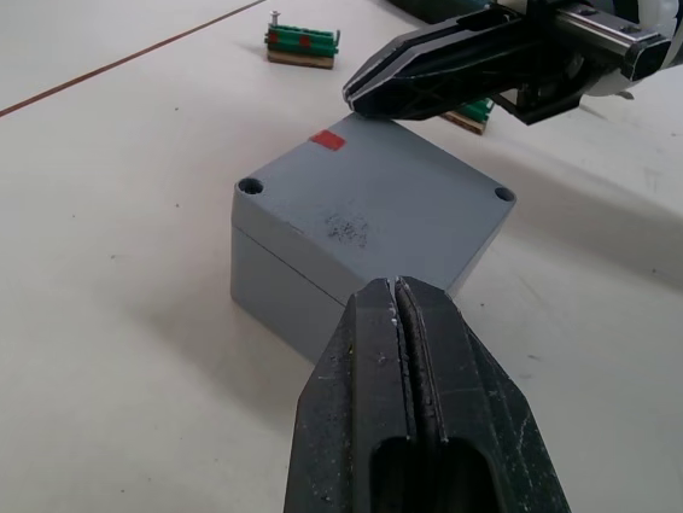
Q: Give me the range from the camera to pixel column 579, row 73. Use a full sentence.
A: The distance from the camera to pixel column 579, row 73 comes out to 18 centimetres.
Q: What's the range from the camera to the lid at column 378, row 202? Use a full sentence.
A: The scene depth at the lid at column 378, row 202 is 16 centimetres.
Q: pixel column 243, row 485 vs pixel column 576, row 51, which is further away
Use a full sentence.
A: Between pixel column 243, row 485 and pixel column 576, row 51, the object deeper in the scene is pixel column 576, row 51.
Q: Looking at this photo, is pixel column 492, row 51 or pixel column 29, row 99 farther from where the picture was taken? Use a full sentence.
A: Between pixel column 29, row 99 and pixel column 492, row 51, the one that lies farther from the camera is pixel column 29, row 99.
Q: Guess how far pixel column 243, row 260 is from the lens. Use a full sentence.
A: In camera coordinates, pixel column 243, row 260 has a depth of 17 centimetres.
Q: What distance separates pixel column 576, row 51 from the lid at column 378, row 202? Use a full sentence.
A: The actual distance between pixel column 576, row 51 and the lid at column 378, row 202 is close to 9 centimetres.
